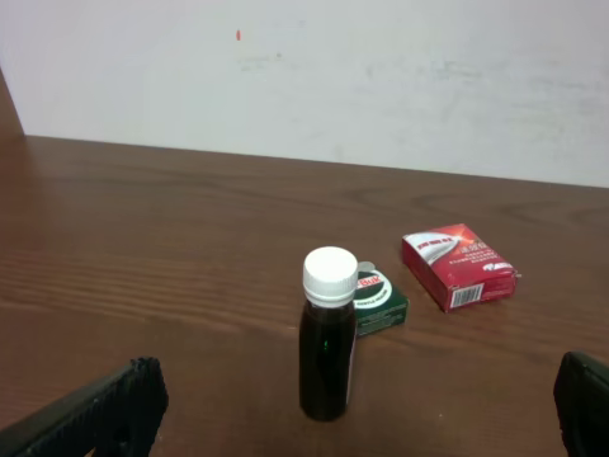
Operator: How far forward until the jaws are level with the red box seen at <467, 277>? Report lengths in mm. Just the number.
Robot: 225
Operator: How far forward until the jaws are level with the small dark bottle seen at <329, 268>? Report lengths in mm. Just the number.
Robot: 113
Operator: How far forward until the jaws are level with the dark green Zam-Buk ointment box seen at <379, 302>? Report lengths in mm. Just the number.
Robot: 194
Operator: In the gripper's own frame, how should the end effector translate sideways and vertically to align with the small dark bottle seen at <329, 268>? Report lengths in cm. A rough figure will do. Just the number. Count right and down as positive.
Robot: [-1, 4]
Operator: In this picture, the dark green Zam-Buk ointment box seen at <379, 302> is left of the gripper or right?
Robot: right
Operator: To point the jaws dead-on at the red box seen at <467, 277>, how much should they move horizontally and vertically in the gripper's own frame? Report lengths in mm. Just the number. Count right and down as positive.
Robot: [100, 118]
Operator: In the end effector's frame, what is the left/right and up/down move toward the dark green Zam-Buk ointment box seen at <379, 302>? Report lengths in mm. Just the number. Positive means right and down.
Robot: [24, 122]
